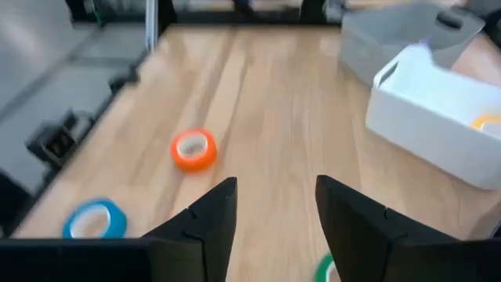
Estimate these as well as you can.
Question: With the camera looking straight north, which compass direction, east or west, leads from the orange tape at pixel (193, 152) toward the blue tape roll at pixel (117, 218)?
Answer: west

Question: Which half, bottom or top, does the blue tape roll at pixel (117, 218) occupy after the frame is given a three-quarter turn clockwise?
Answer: bottom

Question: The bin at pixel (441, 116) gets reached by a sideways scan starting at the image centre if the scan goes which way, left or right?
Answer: right

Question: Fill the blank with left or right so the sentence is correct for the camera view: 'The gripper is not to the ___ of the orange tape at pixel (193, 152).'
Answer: left

